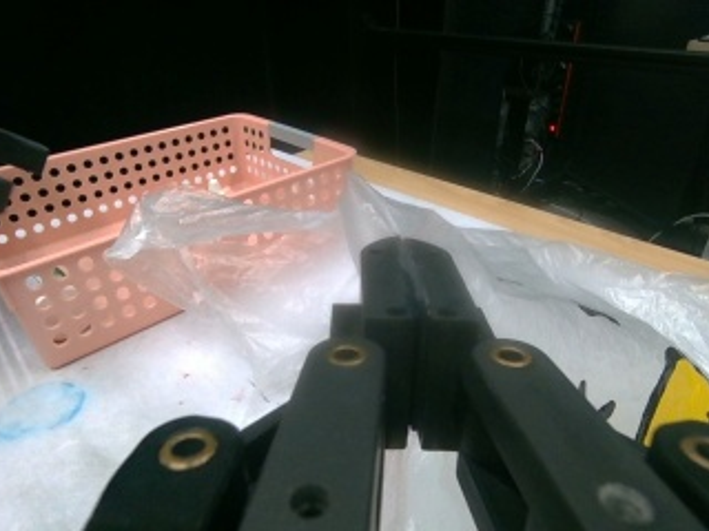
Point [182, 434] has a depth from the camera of 0.06 m.
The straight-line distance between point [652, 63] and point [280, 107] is 1.16 m.
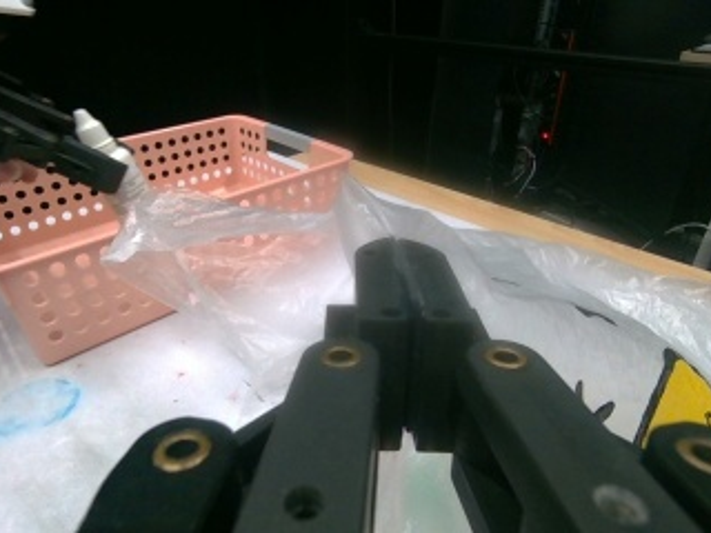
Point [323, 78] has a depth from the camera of 1.52 m.
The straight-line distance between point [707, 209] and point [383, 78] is 1.07 m.
